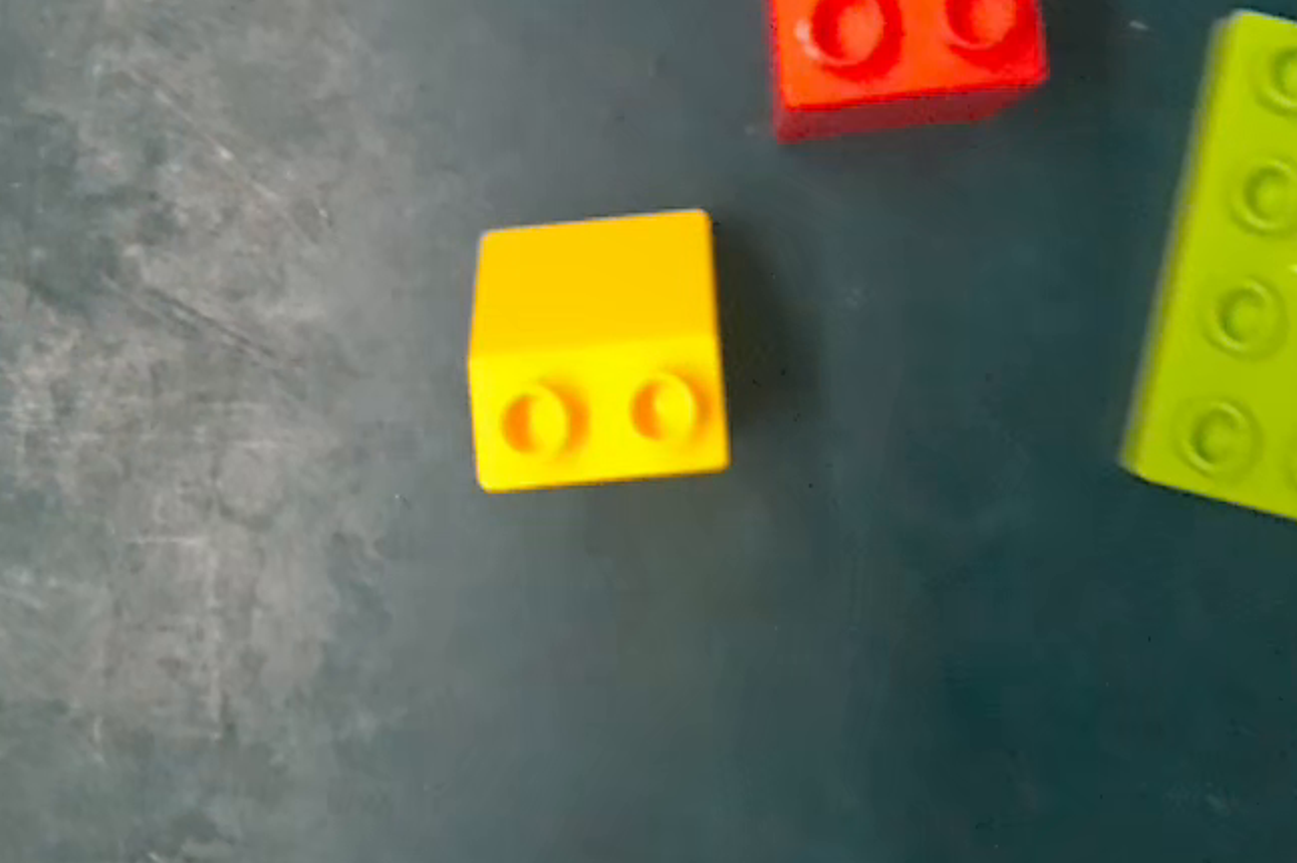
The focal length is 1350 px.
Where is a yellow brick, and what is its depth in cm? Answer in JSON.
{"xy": [601, 380], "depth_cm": 17.2}
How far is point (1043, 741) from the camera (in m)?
0.200
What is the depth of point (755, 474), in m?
0.201
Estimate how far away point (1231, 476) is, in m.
0.191
